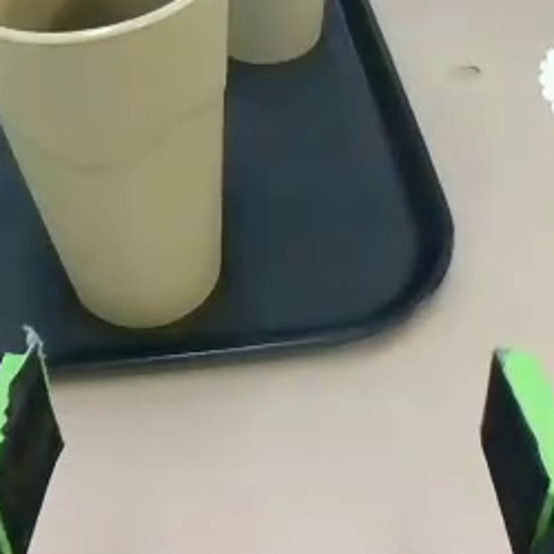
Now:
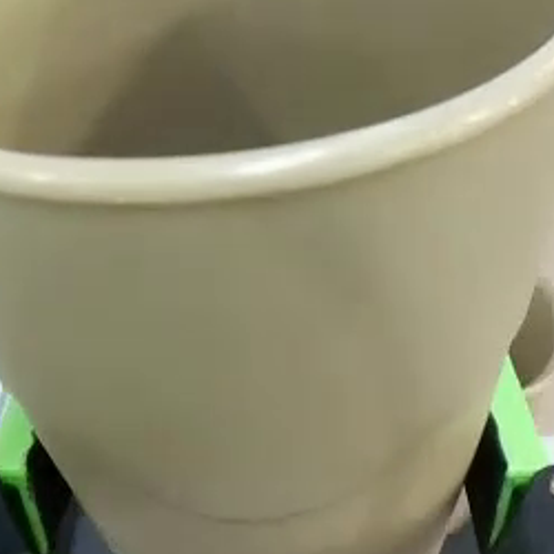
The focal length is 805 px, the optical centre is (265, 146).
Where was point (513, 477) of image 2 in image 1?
on the gripper
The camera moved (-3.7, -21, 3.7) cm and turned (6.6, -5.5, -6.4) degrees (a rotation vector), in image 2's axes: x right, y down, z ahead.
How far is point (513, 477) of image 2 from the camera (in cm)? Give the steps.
In image 1: it moves with the camera, so can't triangulate
Estimated depth ~ 10.1 cm
